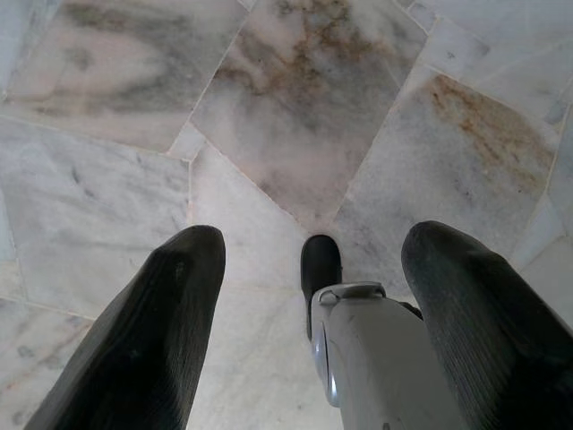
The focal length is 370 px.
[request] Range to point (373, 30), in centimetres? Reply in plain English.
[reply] Measured from the camera, point (373, 30) is 67.9 cm away.
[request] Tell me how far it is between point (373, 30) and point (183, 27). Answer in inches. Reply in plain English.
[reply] Taking depth into account, point (373, 30) and point (183, 27) are 14.0 in apart.
